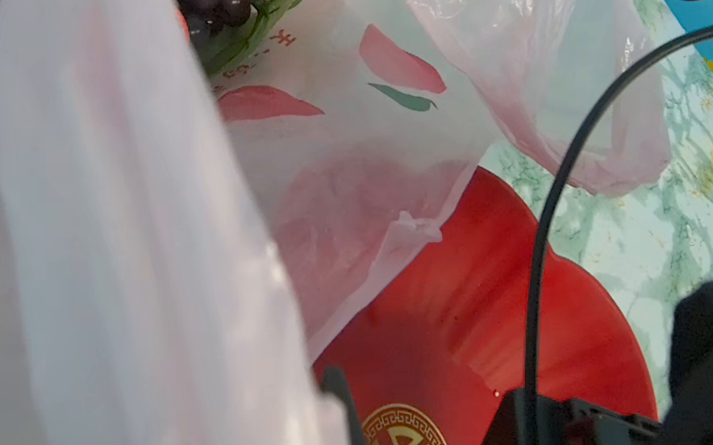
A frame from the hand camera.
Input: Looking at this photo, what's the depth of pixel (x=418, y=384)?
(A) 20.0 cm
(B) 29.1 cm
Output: B
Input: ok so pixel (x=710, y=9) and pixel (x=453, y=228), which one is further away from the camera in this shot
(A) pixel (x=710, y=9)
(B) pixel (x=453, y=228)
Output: A
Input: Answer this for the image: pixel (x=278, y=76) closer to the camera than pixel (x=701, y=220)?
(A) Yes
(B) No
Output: A
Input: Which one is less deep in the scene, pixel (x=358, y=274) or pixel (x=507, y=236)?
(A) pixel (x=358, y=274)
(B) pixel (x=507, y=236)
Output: A
